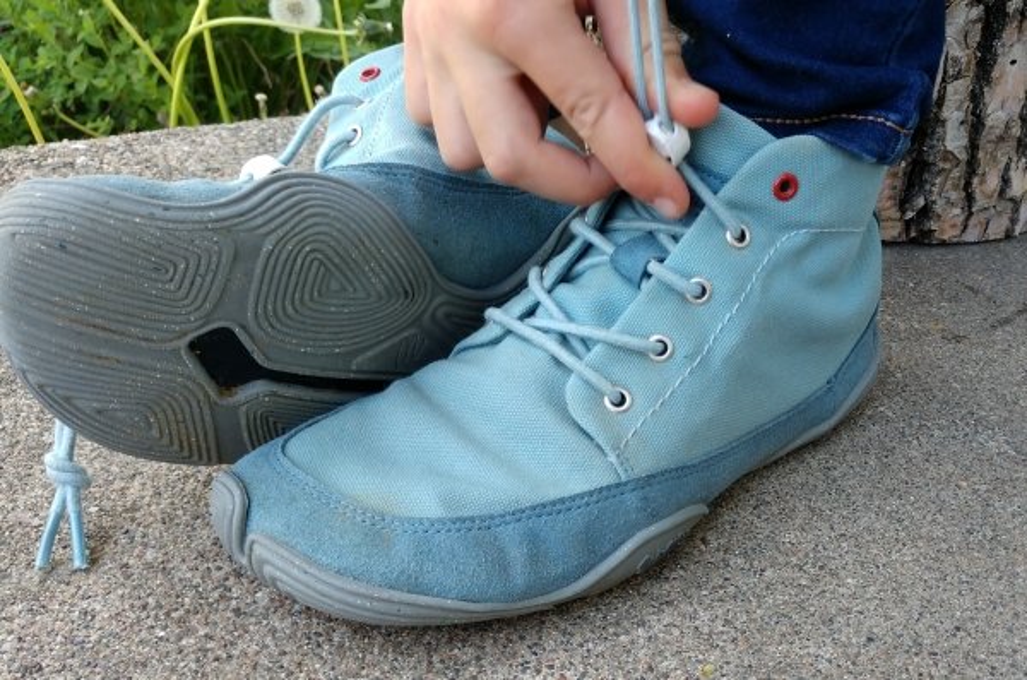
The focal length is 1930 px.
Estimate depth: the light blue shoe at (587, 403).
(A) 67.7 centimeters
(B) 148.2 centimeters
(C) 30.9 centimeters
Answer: A
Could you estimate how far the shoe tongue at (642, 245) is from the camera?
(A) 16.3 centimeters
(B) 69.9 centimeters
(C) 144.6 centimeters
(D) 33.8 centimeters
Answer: B
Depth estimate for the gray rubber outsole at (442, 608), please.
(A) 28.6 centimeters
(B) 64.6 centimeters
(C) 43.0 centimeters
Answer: B
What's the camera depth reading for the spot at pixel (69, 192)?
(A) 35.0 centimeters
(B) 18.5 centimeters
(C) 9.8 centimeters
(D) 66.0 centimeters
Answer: D
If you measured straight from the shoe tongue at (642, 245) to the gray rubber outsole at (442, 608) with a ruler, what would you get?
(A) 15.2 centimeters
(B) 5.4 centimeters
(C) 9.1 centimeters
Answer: A
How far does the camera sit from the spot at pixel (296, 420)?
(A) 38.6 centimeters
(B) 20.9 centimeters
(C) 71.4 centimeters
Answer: C
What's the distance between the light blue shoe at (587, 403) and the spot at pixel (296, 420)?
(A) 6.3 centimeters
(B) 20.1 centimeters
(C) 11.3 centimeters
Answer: C
